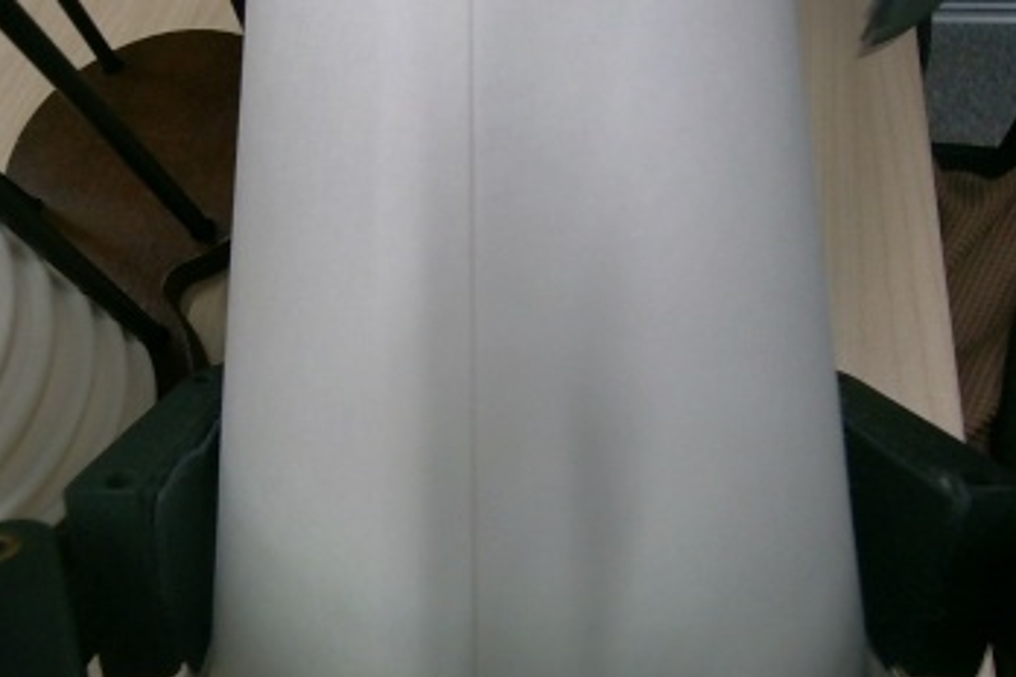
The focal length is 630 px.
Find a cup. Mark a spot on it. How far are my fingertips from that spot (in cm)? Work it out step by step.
Where the fingertips would meet: pixel (507, 387), depth ≈ 11.2 cm
Cup: pixel (532, 351), depth ≈ 5.4 cm
Forward = object depth - fingertip depth = 5.4 - 11.2 = -5.8 cm
Right of the fingertips ≈ -0.3 cm
Down from the fingertips ≈ -0.6 cm
Total distance = √(forward² + right² + down²) = √((-5.8)² + (-0.3)² + (-0.6)²) = 5.8 cm
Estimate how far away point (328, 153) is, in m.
0.061
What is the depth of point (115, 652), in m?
0.064
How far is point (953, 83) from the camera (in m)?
0.924
